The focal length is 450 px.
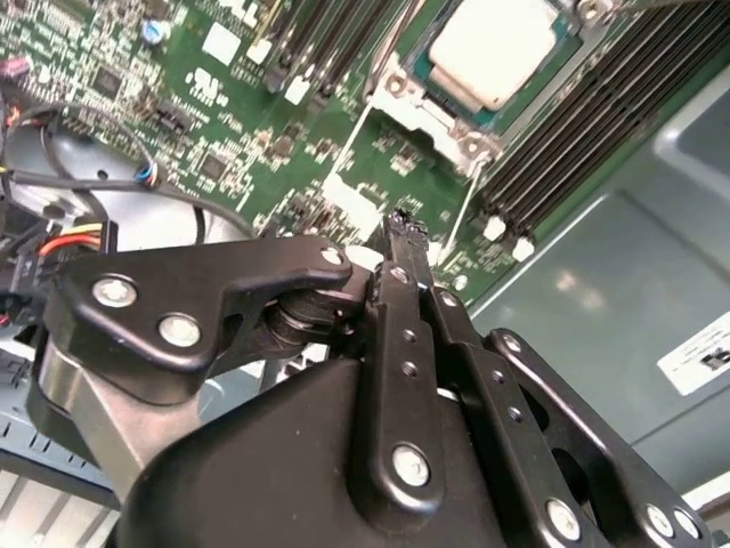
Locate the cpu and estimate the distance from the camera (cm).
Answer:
[493, 48], 18.8 cm

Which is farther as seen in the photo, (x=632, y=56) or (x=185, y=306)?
(x=632, y=56)

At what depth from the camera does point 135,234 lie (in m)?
0.264

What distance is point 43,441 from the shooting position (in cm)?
21.4

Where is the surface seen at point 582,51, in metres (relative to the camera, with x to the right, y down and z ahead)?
(0.095, -0.096, 0.195)

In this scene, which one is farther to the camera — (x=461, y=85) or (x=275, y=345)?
(x=461, y=85)

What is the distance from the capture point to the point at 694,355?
147 mm

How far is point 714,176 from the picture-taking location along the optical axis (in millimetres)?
179

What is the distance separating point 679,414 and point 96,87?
0.266 m

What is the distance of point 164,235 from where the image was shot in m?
0.263

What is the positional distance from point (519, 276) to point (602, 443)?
0.529 ft

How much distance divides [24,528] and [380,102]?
1.529ft

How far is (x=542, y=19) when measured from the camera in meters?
0.184

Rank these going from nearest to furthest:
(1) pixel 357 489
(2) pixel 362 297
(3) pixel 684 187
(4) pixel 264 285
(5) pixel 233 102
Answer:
(1) pixel 357 489 → (4) pixel 264 285 → (2) pixel 362 297 → (3) pixel 684 187 → (5) pixel 233 102

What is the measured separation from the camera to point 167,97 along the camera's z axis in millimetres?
209

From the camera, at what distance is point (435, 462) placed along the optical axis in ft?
0.215

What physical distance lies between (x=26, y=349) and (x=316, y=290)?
15.7 centimetres

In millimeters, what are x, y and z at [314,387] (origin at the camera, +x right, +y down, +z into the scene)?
(-9, 20, 78)
